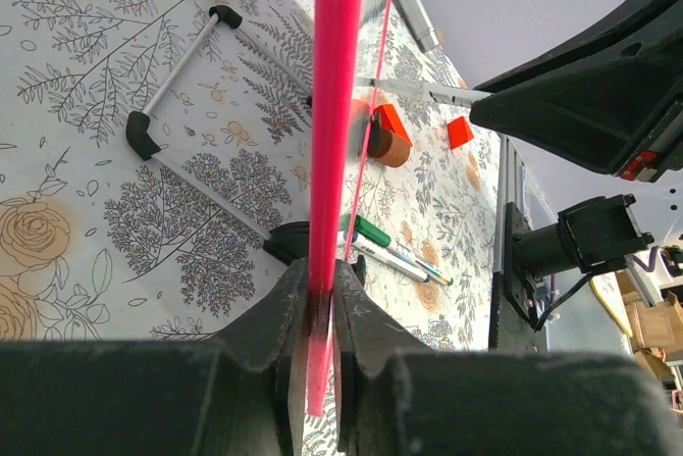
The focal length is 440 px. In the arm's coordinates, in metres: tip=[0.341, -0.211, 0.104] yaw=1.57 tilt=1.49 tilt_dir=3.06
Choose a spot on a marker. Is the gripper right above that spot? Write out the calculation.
Marker: pixel (363, 244)
Going straight down, the gripper lands at: (179, 334)
Offset right in the image ≈ 0.130 m
Offset up in the image ≈ 0.099 m
Image right, in the arm's axes = (cos(yaw), sin(yaw)) = (cos(1.57), sin(1.57)) = (0.001, 1.000)
Image up, in the arm's axes = (-sin(yaw), cos(yaw)) = (-1.000, 0.001)
Move = offset right × image right + offset up × image up = 0.130 × (0.001, 1.000) + 0.099 × (-1.000, 0.001) = (-0.099, 0.130) m
New position = tip + move = (0.341, -0.211) + (-0.099, 0.130) = (0.242, -0.081) m
Length of the move = √((-0.099)² + 0.130²) = 0.163 m
Lined up (within 0.02 m)? 0.163 ≥ 0.02, so no
